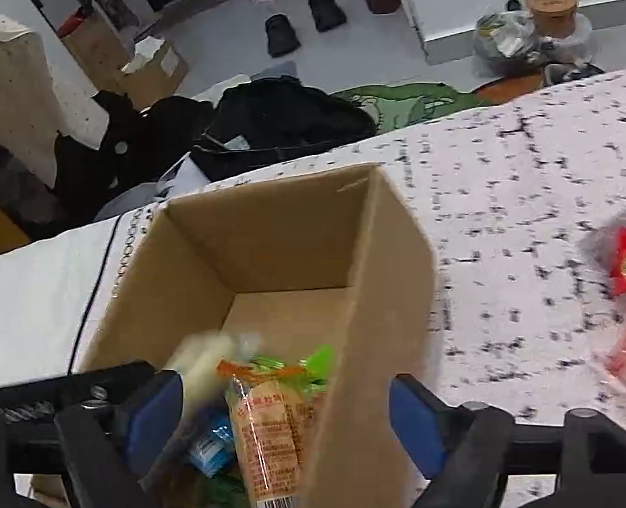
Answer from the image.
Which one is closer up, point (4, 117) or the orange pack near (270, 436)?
Point (4, 117) and the orange pack near (270, 436) differ in depth, and the closer of them is the orange pack near (270, 436).
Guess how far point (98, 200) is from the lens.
Relative to the camera, point (98, 200) sits at a depth of 134.8 cm.
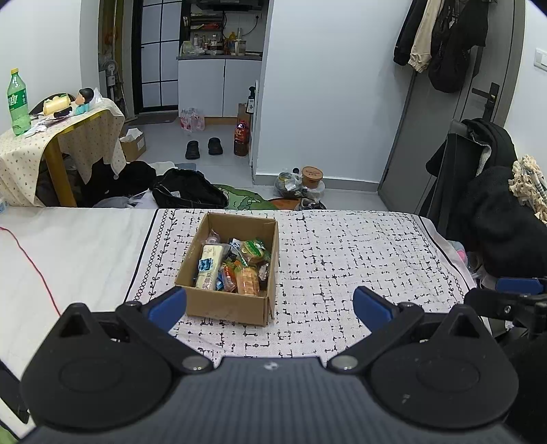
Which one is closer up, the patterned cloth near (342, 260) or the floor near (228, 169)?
The patterned cloth near (342, 260) and the floor near (228, 169) differ in depth, and the closer of them is the patterned cloth.
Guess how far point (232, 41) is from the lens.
Relative to the camera, point (232, 41) sits at a depth of 208.8 cm.
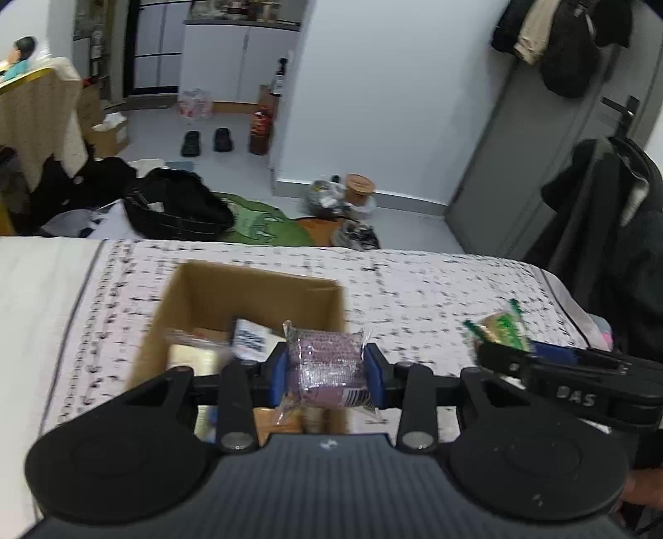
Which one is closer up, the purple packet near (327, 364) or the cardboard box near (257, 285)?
The purple packet near (327, 364) and the cardboard box near (257, 285) differ in depth, and the closer of them is the purple packet.
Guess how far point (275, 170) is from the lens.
Relative to the camera, point (275, 170) sits at a depth of 140.3 cm.
